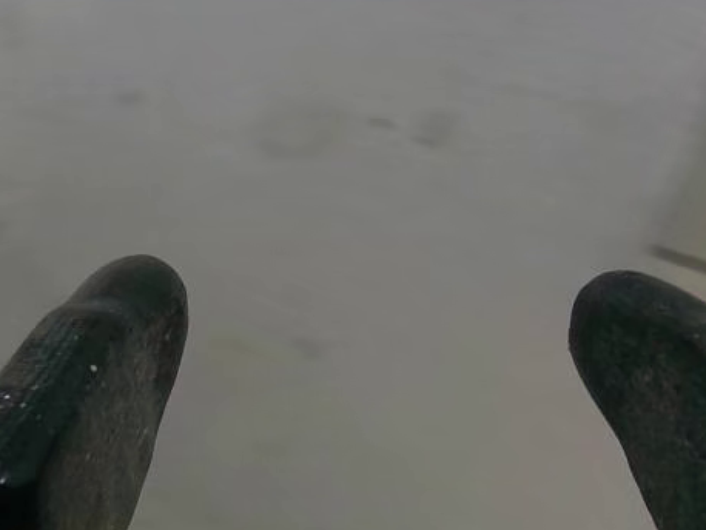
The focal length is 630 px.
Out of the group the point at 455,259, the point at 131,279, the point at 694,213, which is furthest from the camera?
the point at 455,259

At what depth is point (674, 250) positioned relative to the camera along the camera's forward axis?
13.95 inches

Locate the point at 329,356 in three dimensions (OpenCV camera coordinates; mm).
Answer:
(-18, 70, 476)

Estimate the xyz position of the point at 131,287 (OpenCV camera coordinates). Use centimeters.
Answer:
(-3.1, 0.3, 8.8)

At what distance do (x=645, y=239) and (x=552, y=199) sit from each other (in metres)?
0.056

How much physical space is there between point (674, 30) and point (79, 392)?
1.191 ft

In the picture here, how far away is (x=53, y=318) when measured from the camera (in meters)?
0.074

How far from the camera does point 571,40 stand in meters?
0.355

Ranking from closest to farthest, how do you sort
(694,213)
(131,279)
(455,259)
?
(131,279) → (694,213) → (455,259)

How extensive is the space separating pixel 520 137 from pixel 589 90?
4.7cm

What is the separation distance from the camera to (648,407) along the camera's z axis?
0.084 metres

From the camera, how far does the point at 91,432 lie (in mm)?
65

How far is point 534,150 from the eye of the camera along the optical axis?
1.236 ft

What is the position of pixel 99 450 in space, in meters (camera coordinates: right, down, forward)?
(-0.028, 0.020, 0.068)

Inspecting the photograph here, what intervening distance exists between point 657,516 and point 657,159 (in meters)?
0.310

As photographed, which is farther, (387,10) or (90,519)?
(387,10)

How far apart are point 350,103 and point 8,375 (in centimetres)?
37.9

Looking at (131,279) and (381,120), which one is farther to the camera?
(381,120)

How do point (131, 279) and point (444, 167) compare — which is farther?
point (444, 167)

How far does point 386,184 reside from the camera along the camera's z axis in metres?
0.424

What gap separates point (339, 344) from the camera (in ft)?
1.540

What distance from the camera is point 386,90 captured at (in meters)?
0.409
